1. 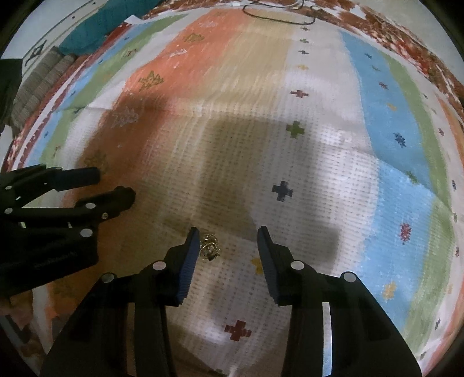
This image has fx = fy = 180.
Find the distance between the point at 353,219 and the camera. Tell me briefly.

11.8 centimetres.

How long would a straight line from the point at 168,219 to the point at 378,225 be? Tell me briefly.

About 17.8 centimetres apart.

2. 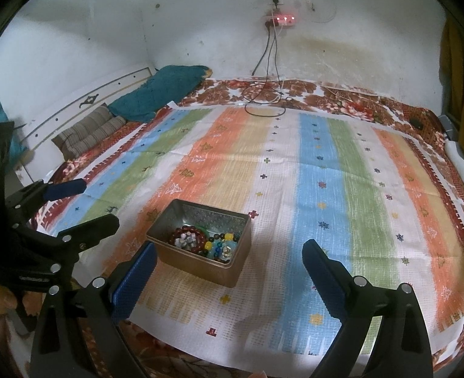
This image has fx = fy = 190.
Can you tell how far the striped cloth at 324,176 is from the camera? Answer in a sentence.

That's 41.2 centimetres.

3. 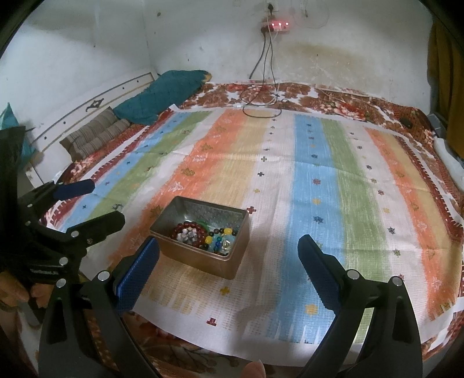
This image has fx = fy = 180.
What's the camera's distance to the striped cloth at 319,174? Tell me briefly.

40.8 centimetres.

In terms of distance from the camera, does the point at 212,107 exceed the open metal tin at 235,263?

yep

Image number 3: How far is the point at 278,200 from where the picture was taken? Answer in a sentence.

It's 36.5 centimetres away.

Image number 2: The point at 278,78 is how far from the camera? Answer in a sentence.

It's 95.4 centimetres away.

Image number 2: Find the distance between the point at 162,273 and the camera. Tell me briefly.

Roughly 27.0 centimetres.

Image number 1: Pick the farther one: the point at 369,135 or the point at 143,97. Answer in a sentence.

The more distant is the point at 143,97.

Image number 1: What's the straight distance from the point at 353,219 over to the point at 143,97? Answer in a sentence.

It's about 25.8 centimetres.

